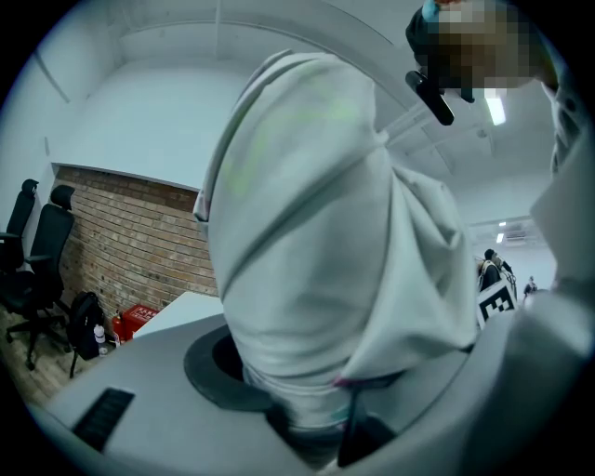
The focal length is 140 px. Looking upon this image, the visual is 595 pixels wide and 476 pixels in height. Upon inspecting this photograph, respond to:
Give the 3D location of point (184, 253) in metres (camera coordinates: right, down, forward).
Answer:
(-0.785, 0.107, 0.822)

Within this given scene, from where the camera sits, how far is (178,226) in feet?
2.676

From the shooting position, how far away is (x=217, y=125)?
0.810 metres

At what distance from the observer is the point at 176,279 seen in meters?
0.783

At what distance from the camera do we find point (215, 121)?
805 mm

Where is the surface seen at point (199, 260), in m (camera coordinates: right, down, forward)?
(-0.681, 0.159, 0.857)

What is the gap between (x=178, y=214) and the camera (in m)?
0.819

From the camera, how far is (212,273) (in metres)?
0.882

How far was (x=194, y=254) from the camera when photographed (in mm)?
849

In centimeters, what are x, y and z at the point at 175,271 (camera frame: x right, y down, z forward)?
(-85.2, 23.1, 78.6)

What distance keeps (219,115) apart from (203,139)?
277mm

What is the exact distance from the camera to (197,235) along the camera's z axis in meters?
0.865

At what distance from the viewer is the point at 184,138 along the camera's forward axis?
72.2cm
